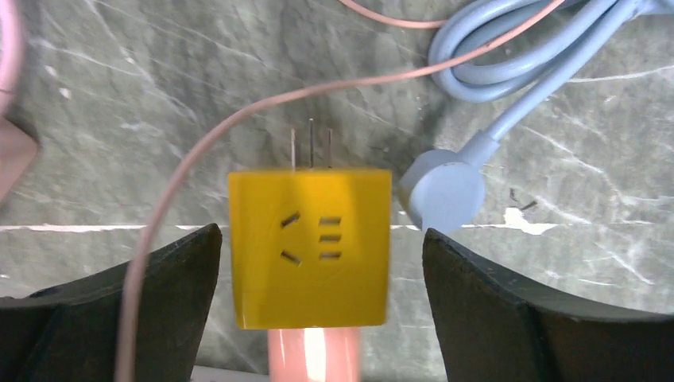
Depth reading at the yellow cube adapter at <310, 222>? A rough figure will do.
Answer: 0.12m
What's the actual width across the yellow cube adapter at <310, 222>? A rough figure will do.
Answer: 0.06m
